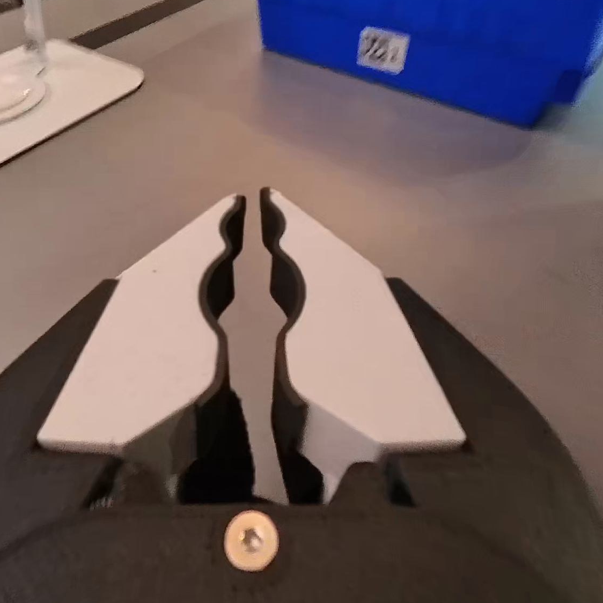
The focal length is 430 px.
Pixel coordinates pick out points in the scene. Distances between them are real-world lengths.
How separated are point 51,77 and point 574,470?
1.515 ft

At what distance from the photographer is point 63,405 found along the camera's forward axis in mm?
67

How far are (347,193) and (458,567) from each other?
0.259 meters

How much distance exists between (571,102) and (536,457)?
0.335 m

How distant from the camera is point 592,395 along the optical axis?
0.220 m

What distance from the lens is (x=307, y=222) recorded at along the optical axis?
0.371ft

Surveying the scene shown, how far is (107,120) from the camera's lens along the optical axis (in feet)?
1.073

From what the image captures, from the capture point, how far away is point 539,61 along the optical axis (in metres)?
0.300

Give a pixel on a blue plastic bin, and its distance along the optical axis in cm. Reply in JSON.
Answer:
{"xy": [425, 38], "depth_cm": 32.6}

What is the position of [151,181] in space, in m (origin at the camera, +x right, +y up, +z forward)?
(-0.109, 0.089, 0.286)

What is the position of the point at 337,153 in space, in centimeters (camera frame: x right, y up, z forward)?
(2.5, 11.5, 31.6)

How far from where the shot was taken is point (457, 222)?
0.280m

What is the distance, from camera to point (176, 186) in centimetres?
28.5

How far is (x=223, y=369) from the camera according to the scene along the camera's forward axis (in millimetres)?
76
